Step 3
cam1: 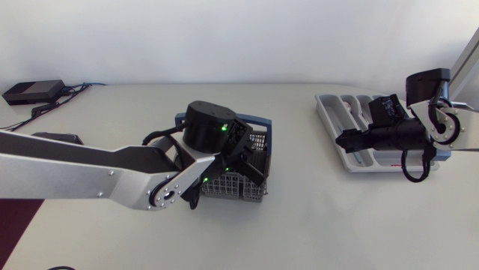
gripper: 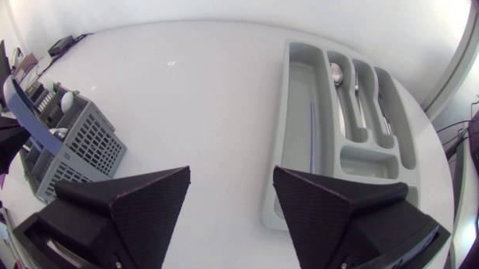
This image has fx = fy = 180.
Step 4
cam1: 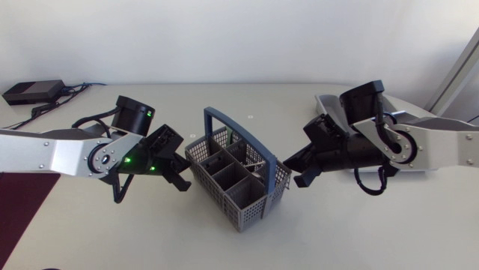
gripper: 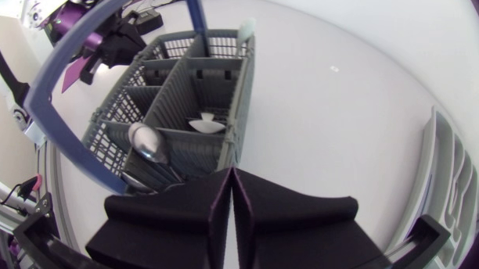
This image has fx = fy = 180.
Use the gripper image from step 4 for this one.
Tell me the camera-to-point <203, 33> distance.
Approx. 233 millimetres

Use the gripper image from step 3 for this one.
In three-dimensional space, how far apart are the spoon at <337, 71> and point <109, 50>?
Approx. 698 millimetres

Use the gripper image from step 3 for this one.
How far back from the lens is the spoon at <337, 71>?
Approx. 333 millimetres

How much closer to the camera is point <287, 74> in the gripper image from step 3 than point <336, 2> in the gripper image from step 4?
130 millimetres

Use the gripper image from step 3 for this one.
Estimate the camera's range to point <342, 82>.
Approx. 333 millimetres

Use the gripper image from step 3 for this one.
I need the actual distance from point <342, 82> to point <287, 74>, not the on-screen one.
Approx. 159 millimetres

